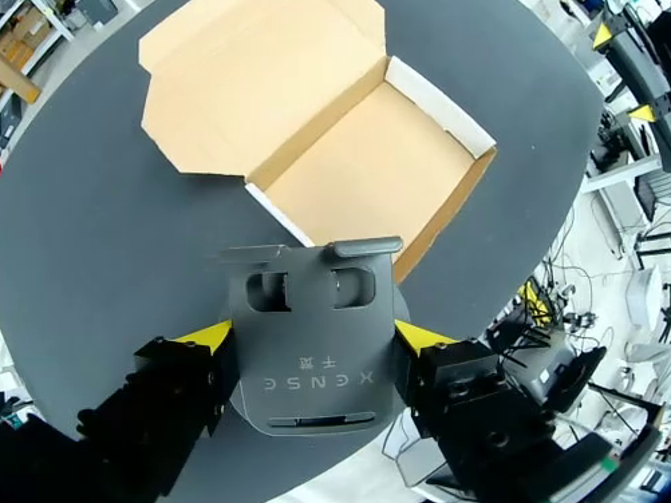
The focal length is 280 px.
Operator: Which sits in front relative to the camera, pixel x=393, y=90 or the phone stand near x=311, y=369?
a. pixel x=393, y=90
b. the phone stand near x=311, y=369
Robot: b
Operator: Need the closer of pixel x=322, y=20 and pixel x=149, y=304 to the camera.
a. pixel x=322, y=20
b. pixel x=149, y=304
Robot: a
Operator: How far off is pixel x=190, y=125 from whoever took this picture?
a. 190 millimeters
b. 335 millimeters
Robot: a
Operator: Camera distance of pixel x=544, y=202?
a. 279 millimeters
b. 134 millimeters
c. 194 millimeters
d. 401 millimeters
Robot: a
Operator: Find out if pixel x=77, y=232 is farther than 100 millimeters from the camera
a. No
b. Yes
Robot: b
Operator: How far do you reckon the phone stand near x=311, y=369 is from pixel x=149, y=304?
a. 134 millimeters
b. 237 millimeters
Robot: b
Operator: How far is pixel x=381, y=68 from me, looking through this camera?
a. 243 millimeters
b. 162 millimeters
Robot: a
